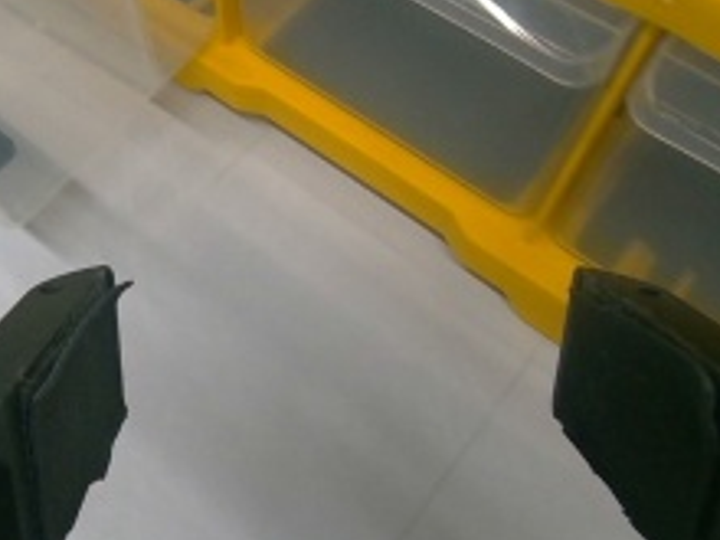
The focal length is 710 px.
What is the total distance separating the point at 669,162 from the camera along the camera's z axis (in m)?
0.17

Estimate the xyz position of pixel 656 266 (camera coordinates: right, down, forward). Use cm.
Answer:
(7.8, -0.1, 19.9)

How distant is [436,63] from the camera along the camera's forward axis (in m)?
0.20

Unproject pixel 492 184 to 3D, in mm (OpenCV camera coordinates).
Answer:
(38, -25, 214)

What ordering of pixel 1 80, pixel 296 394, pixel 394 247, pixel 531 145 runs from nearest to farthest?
1. pixel 1 80
2. pixel 531 145
3. pixel 296 394
4. pixel 394 247

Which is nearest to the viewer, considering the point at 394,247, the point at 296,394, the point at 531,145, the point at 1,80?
the point at 1,80

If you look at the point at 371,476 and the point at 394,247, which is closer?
the point at 371,476

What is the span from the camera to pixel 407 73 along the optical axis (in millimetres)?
206

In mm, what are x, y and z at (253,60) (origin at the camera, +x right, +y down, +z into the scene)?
(-37, -71, 243)

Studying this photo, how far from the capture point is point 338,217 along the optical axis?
0.24 meters

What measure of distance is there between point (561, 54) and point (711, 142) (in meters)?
0.03

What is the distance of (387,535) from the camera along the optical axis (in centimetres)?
19.8

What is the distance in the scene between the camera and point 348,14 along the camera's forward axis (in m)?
0.20

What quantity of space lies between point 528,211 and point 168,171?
123mm

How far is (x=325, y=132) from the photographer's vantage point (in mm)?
235

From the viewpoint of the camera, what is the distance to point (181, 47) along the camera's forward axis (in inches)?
9.13

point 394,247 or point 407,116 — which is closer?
point 407,116

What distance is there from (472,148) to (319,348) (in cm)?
7.5

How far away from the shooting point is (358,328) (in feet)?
0.74

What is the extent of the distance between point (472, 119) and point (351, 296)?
2.65 inches

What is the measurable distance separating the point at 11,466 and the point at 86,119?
16.4 cm

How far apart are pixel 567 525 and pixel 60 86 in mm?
188

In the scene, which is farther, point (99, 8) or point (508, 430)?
point (508, 430)
